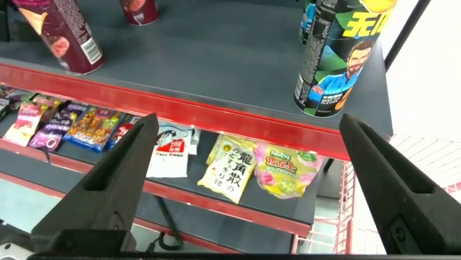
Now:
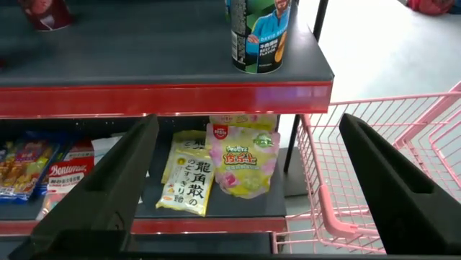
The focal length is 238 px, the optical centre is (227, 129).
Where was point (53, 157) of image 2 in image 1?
[123, 118]
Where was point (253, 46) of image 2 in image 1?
[316, 95]
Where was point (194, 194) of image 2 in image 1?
[233, 182]
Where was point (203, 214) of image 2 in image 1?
[237, 201]
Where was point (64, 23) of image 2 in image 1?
[151, 19]
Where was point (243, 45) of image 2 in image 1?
[307, 91]
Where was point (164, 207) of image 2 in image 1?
[204, 186]
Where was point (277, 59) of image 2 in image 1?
[337, 107]
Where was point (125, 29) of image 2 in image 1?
[202, 33]
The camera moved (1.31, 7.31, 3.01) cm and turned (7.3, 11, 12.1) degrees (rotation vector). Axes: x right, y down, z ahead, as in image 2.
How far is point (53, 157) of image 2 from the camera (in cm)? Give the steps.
In image 1: (123, 118)
Lens distortion: small
With the camera's turn undone = (123, 118) rotated by (-7.3, -11, -12.1) degrees = (65, 179)
Shift in y = 179 - 157 = 22 px
Pixels from centre = 179 - 129 = 50 px
Depth = (focal length · move down - pixels from centre · move ahead) / shift = (238 · 7.31 - 50 · 3.01) / 22 = (1739.78 - 150.5) / 22 = 1589.28 / 22 = 72.2 cm
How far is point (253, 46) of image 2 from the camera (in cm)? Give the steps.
In image 1: (316, 95)
Lens distortion: small
With the camera's turn undone = (316, 95) rotated by (-7.3, -11, -12.1) degrees = (261, 114)
Shift in y = 114 - 46 = 68 px
Pixels from centre = 114 - 129 = -15 px
Depth = (focal length · move down - pixels from centre · move ahead) / shift = (238 · 7.31 - (-15) · 3.01) / 68 = (1739.78 - (-45.15)) / 68 = 1784.93 / 68 = 26.2 cm
